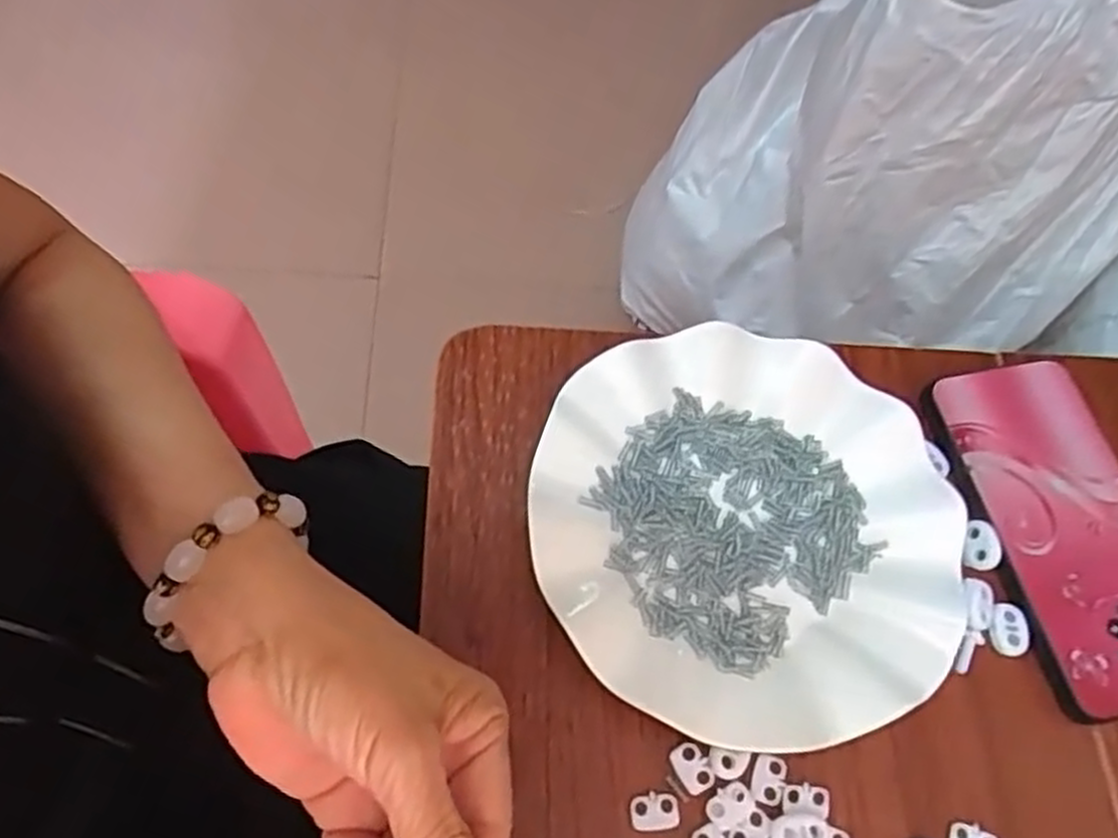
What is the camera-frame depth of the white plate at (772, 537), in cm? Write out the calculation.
Edges: (528, 537), (966, 537)
True size across the view ≈ 19.1 cm
Apparent size = 966 - 528 = 438 px
Focal length ≈ 790 px
Distance = focal length · true size / apparent size = 790 · 19.1 / 438 = 34.4 cm
